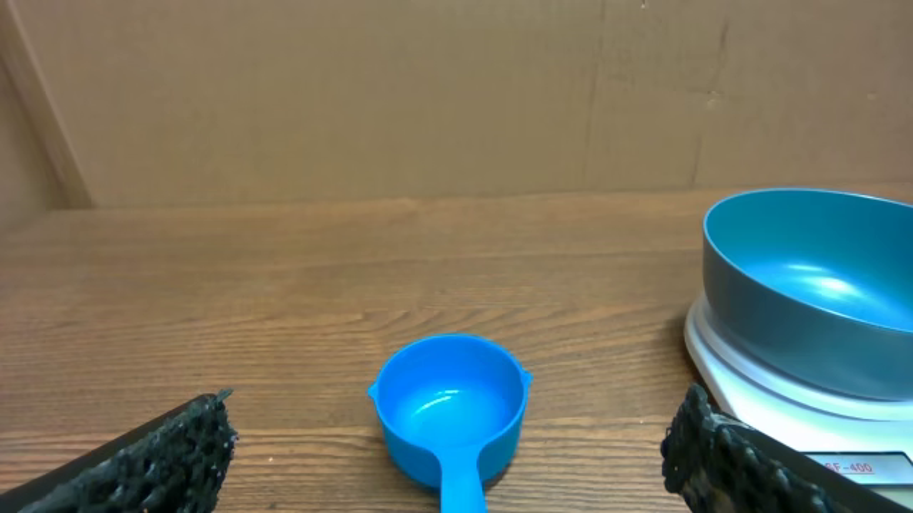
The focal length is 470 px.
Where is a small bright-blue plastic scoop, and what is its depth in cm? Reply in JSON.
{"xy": [448, 391], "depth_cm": 30.7}
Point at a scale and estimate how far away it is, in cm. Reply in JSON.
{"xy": [850, 432], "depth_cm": 25.5}
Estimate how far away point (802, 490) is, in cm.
6.2
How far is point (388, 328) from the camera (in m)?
0.38
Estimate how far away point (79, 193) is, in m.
0.61
